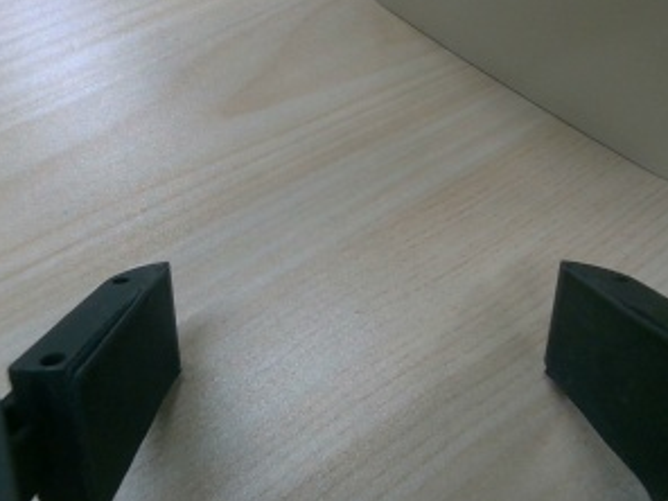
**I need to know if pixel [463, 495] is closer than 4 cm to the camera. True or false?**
false

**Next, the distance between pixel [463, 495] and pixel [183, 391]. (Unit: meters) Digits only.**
0.060

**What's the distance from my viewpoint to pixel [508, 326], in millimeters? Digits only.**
111

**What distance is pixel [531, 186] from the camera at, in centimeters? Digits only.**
13.0

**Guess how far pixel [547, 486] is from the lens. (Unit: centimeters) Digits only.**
9.5

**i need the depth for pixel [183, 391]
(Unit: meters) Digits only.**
0.102

